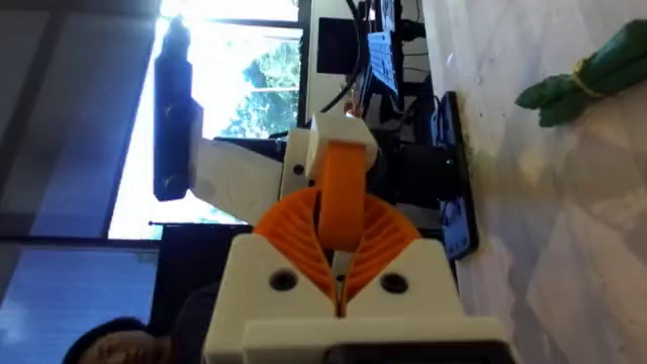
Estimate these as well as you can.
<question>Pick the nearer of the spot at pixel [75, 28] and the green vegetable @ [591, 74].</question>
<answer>The green vegetable @ [591, 74] is nearer the lens.</answer>
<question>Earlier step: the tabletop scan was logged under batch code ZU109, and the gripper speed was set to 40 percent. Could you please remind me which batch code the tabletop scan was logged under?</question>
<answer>The tabletop scan was logged under batch code ZU109.</answer>
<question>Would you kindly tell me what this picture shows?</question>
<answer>It shows a white and orange gripper near a light-coloured tabletop holding a green bundle, with a bright window in the background.</answer>
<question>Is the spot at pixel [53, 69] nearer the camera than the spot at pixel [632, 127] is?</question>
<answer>No.</answer>
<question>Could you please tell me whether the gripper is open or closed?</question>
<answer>It looks closed.</answer>
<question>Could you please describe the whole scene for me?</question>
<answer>The photo appears turned on its side and shows a white and orange gripper beside a pale, patterned tabletop with a green bundle on it. Behind the gripper there is dark equipment, including what looks like a keyboard, and a bright window with greenery outside. Part of a person's head is visible near a lower corner.</answer>
